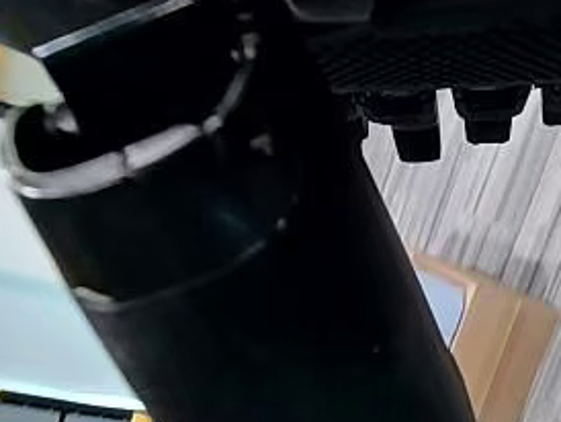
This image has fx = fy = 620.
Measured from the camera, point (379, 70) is 75 mm away.
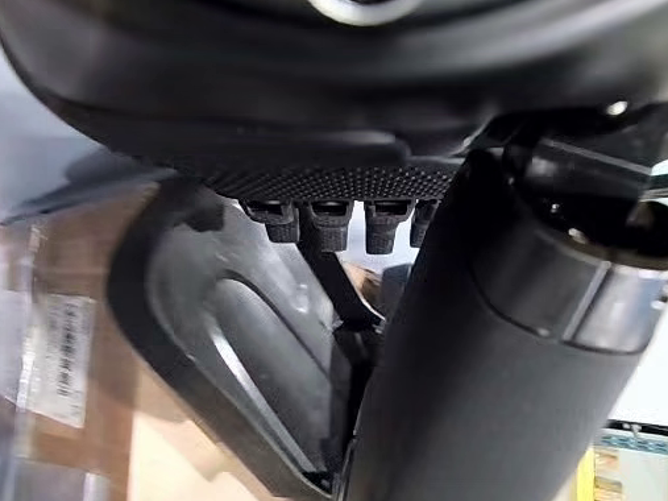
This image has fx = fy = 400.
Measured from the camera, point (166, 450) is 210 mm away.
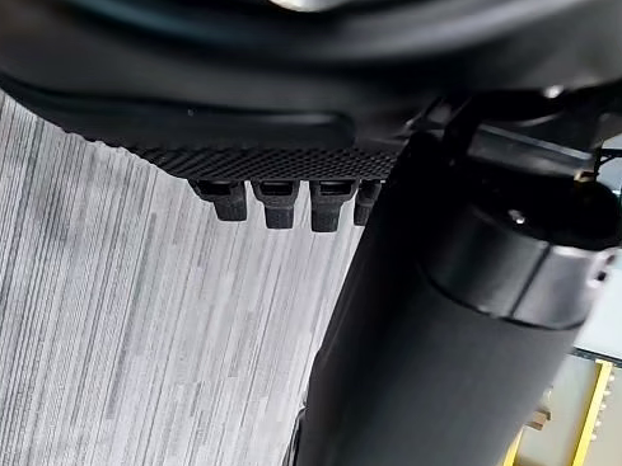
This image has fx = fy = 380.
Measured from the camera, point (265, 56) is 51 mm away.
